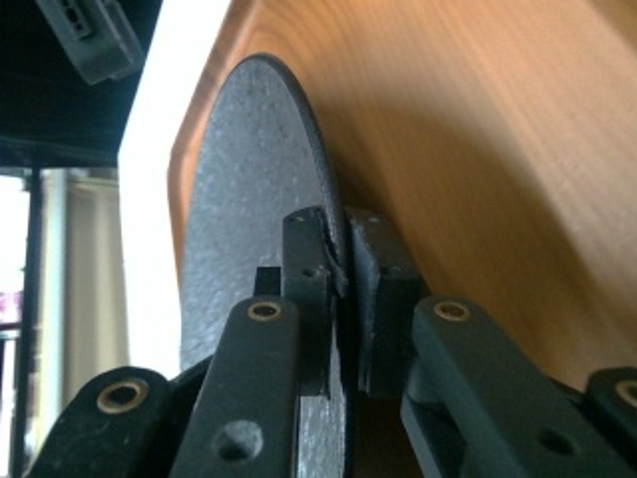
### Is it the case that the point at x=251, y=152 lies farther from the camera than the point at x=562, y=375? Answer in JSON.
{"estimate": true}

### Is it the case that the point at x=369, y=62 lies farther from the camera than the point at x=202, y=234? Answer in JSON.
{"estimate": false}

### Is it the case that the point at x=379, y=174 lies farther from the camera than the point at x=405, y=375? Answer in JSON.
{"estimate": true}

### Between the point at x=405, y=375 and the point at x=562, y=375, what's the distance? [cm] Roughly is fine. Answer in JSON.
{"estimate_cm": 4}

